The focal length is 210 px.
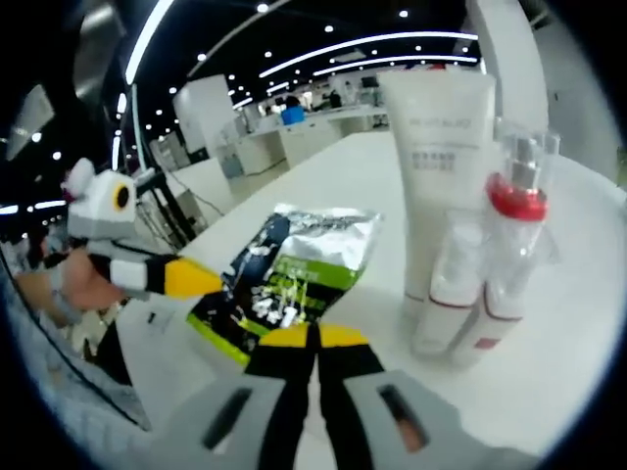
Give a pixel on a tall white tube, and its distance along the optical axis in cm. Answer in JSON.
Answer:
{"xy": [436, 147], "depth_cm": 7.7}

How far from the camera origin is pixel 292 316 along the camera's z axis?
0.457 ft

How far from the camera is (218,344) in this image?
0.128 metres

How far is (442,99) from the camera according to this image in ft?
0.209

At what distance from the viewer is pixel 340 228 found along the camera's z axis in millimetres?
158

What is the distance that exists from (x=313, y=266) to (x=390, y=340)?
96 millimetres

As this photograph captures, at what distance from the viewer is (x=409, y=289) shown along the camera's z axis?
0.469ft

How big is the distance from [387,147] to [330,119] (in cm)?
214.7

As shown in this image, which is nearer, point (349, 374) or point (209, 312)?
point (349, 374)

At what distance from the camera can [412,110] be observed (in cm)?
7.4

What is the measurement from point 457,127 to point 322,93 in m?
5.880

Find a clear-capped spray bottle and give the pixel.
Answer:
(505, 254)

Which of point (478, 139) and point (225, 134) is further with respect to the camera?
point (225, 134)

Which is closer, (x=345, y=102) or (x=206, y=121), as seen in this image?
(x=206, y=121)

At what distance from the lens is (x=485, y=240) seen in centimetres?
6.9

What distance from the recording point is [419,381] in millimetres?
114

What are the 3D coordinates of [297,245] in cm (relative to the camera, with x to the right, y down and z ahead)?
(-1.4, 1.0, 16.2)

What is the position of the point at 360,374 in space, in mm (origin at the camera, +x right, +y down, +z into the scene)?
(17, 54, 64)

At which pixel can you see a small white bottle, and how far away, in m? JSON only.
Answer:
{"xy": [446, 295], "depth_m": 0.083}

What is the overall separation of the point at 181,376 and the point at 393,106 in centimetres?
29.5
